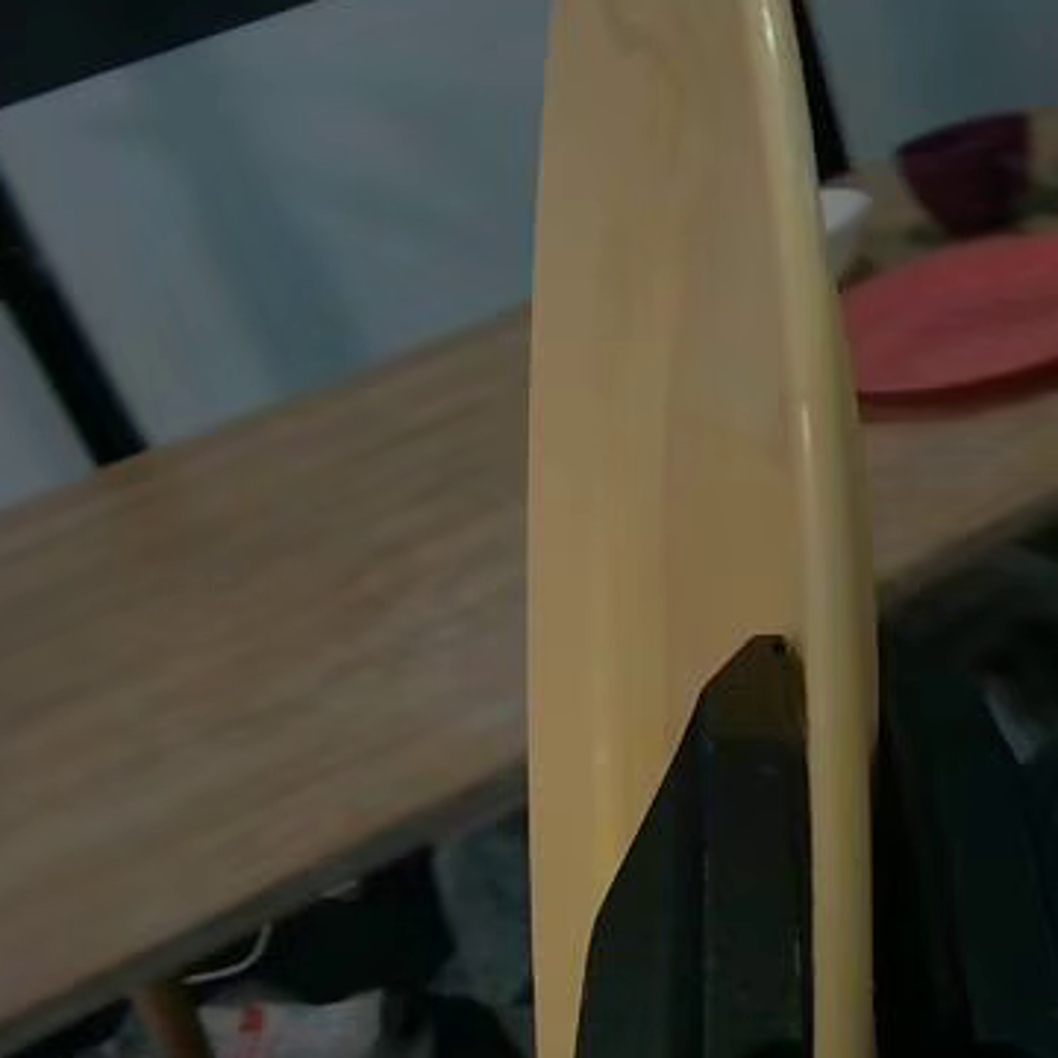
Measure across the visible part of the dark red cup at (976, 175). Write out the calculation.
Actual size ≈ 8.2 cm
Opposite edges: (910, 189), (1031, 165)
Size in pixels = sqrt((1031 - 910)^2 + (189 - 165)^2) = 123 px
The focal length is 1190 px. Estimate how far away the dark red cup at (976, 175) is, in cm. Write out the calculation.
Depth = focal length * actual size / size in pixels = 1190 * 8.2 / 123 = 79.3 cm
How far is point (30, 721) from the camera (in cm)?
51.9
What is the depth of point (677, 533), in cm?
17.2
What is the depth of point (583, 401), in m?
0.202
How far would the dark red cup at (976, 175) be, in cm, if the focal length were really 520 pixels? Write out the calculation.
Depth = focal length * actual size / size in pixels = 520 * 8.2 / 123 = 34.7 cm
